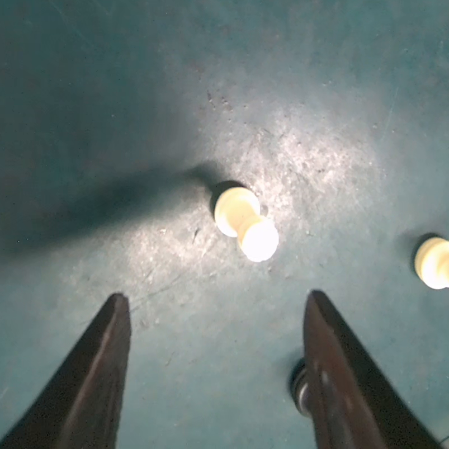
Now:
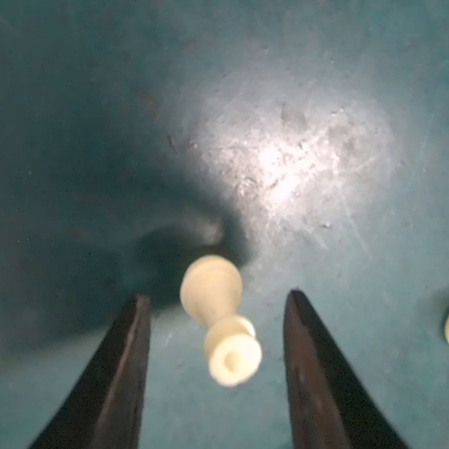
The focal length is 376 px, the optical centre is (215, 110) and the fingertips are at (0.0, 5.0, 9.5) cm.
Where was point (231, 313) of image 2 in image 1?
[253, 214]
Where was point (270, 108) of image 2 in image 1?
[279, 78]
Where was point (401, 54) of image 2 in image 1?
[372, 42]
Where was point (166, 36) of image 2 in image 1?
[209, 23]
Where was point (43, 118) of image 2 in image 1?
[124, 76]
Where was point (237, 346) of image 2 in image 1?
[260, 232]
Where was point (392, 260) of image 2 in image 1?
[371, 203]
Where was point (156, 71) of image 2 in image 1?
[201, 47]
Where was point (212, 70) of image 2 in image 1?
[239, 48]
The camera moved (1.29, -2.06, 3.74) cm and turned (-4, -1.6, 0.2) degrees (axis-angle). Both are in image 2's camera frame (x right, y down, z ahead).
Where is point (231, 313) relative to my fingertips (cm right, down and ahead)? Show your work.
Match in image 1: (253, 214)
Lens distortion: small
Without the rotation = (253, 214) rotated by (4, 1.6, -0.2) degrees = (263, 186)
Shift in y = 186 - 313 = -127 px
Pixels from centre = 186 - 110 = 76 px
Depth = (focal length * move down - pixels from centre * move ahead) / shift = (376 * (-2.06) - 76 * 3.74) / (-127) = (-774.56 - 284.24) / (-127) = -1058.8 / (-127) = 8.3 cm
Right of the camera: about 0.4 cm
Down from the camera: about 4.2 cm
Offset = (right, down, depth) - fingertips = (0.4, 4.2, 8.3) - (0.0, 5.0, 9.5) = (0.4, -0.8, -1.2) cm
Is that point where the fingertips would close? maybe
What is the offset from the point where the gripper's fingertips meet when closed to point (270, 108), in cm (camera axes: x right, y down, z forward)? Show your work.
Match in image 1: (279, 78)
Lens distortion: small
Without the rotation = (279, 78) rotated by (4, 1.6, -0.2) degrees = (290, 51)
Shift in y = 51 - 108 = -57 px
Pixels from centre = 51 - 110 = -59 px
Depth = (focal length * move down - pixels from centre * move ahead) / shift = (376 * (-2.06) - (-59) * 3.74) / (-57) = (-774.56 - (-220.66)) / (-57) = -553.9 / (-57) = 9.7 cm
Right of the camera = (x - centre x) * depth / focal length = (270 - 215) * 9.7 / 376 = 1.4 cm
Down from the camera = (y - centre y) * depth / focal length = (108 - 110) * 9.7 / 376 = -0.1 cm
Offset = (right, down, depth) - fingertips = (1.4, -0.1, 9.7) - (0.0, 5.0, 9.5) = (1.4, -5.1, 0.2) cm
Is that point where the fingertips would close? no
